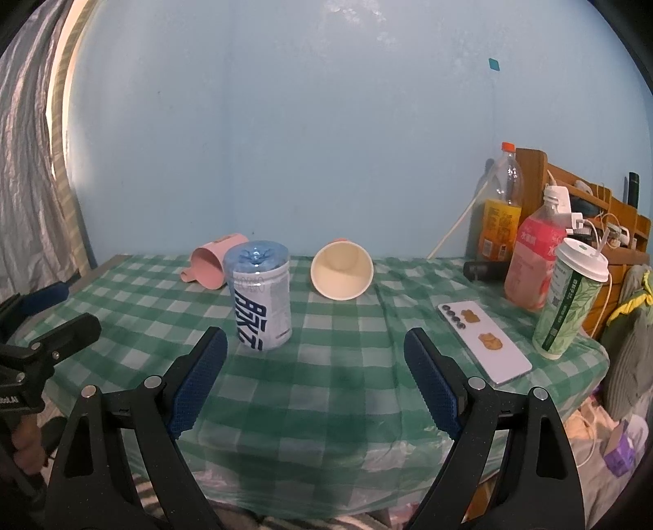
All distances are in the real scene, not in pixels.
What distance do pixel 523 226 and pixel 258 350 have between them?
42.5 cm

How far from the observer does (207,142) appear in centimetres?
43.4

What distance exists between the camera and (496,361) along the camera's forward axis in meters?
0.220

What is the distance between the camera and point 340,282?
398 mm

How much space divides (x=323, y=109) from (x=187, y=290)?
1.329ft

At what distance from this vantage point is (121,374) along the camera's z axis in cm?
20.2

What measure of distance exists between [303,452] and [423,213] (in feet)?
1.544

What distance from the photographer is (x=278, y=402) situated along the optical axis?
8.03 inches

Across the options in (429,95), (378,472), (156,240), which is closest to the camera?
(378,472)

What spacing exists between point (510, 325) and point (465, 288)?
11.0 cm

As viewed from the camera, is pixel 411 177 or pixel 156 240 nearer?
pixel 411 177

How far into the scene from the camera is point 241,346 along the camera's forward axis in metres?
0.272

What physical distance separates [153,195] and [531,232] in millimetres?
742

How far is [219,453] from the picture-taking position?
14.9 cm

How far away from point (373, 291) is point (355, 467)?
275mm

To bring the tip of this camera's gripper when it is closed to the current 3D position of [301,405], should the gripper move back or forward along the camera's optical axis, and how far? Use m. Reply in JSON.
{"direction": "forward", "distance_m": 0.072}

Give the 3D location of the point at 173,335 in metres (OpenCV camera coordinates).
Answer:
(-0.186, 0.091, 0.278)

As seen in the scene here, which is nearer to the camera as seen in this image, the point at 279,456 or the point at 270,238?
the point at 279,456

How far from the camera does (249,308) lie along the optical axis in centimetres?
24.4

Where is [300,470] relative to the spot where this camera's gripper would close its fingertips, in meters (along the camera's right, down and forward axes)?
(-0.014, 0.119, 0.014)

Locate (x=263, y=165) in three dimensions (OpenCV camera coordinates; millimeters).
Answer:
(-104, -193, 455)

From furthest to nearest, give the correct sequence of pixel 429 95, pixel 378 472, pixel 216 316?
1. pixel 429 95
2. pixel 216 316
3. pixel 378 472

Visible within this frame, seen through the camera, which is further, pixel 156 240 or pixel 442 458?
pixel 156 240

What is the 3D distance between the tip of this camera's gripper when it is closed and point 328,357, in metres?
0.146

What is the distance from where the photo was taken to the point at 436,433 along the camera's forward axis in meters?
0.161

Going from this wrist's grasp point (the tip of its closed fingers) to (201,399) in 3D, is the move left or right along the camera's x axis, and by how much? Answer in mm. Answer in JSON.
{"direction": "left", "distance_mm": 44}

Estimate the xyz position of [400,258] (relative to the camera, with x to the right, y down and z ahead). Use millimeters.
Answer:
(174, -13, 508)
